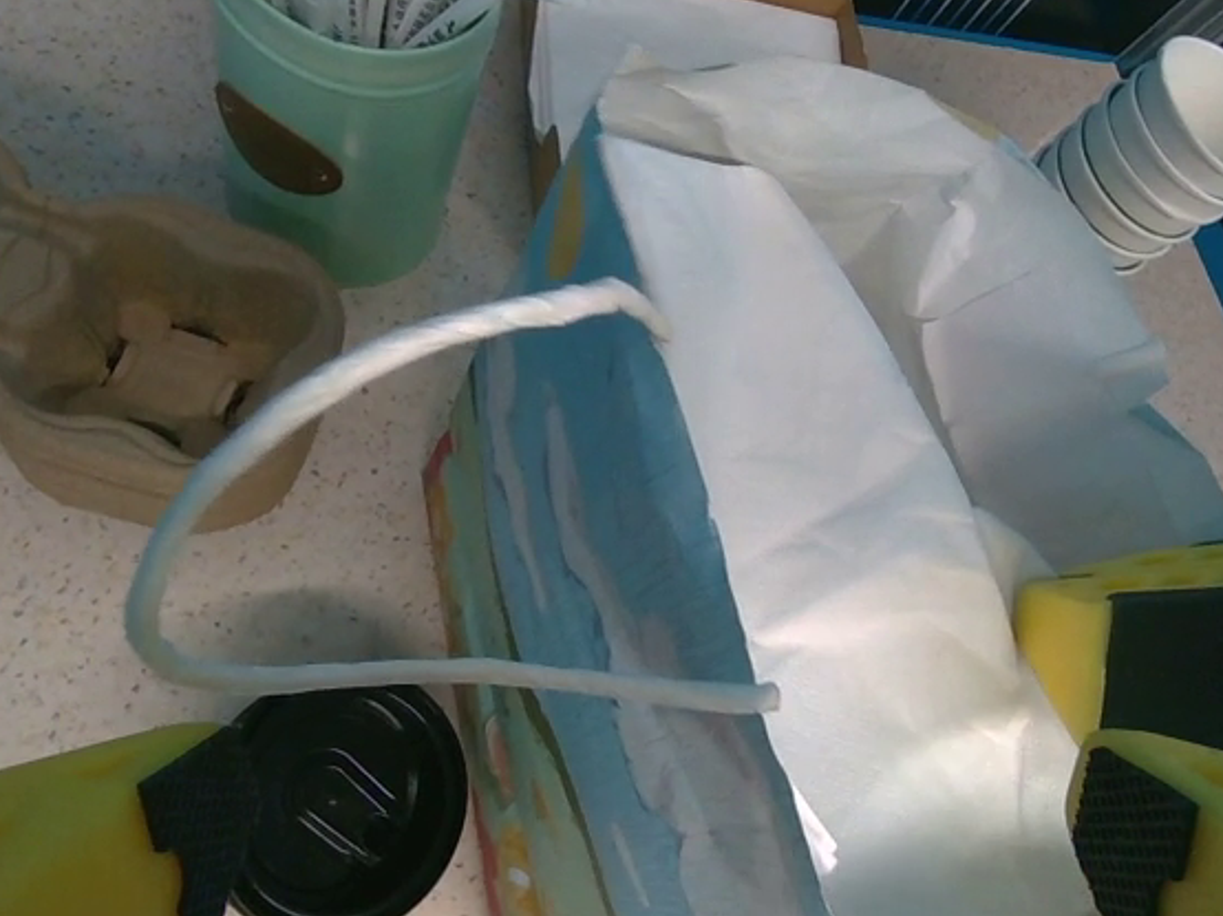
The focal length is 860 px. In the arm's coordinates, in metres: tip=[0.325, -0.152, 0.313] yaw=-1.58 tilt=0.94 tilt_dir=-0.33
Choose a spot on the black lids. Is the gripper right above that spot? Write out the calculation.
Black lids: pixel (343, 811)
Where the gripper would land: (380, 800)
Error right in the picture ≈ -0.012 m
Error up in the picture ≈ -0.003 m
Picture right, in the arm's axes = (cos(yaw), sin(yaw)) = (cos(-1.58), sin(-1.58)) = (-0.009, -1.000)
Picture up, in the arm's axes = (-sin(yaw), cos(yaw)) = (1.000, -0.009)
Move = error right × picture right + error up × picture up = -0.012 × (-0.009, -1.000) + (-0.003) × (1.000, -0.009) = (-0.003, 0.012) m
Target = tip + move = (0.325, -0.152) + (-0.003, 0.012) = (0.322, -0.140) m
Distance to move = √((-0.003)² + 0.012²) = 0.012 m
Lined up (within 0.02 m)? 0.012 < 0.02, so yes
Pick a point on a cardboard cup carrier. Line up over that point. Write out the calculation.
Cardboard cup carrier: pixel (102, 369)
Where the gripper would land: (380, 800)
Error right in the picture ≈ -0.120 m
Error up in the picture ≈ 0.147 m
Picture right, in the arm's axes = (cos(yaw), sin(yaw)) = (cos(-1.58), sin(-1.58)) = (-0.009, -1.000)
Picture up, in the arm's axes = (-sin(yaw), cos(yaw)) = (1.000, -0.009)
Move = error right × picture right + error up × picture up = -0.120 × (-0.009, -1.000) + 0.147 × (1.000, -0.009) = (0.148, 0.119) m
Target = tip + move = (0.325, -0.152) + (0.148, 0.119) = (0.473, -0.033) m
Distance to move = √(0.148² + 0.119²) = 0.190 m
Lined up already (within 0.02 m)? 0.190 ≥ 0.02, so no
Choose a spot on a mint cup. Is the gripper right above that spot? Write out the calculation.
Mint cup: pixel (343, 148)
Where the gripper would land: (380, 800)
Error right in the picture ≈ -0.050 m
Error up in the picture ≈ 0.233 m
Picture right, in the arm's axes = (cos(yaw), sin(yaw)) = (cos(-1.58), sin(-1.58)) = (-0.009, -1.000)
Picture up, in the arm's axes = (-sin(yaw), cos(yaw)) = (1.000, -0.009)
Move = error right × picture right + error up × picture up = -0.050 × (-0.009, -1.000) + 0.233 × (1.000, -0.009) = (0.233, 0.048) m
Target = tip + move = (0.325, -0.152) + (0.233, 0.048) = (0.558, -0.104) m
Distance to move = √(0.233² + 0.048²) = 0.238 m
Lined up (within 0.02 m)? 0.238 ≥ 0.02, so no
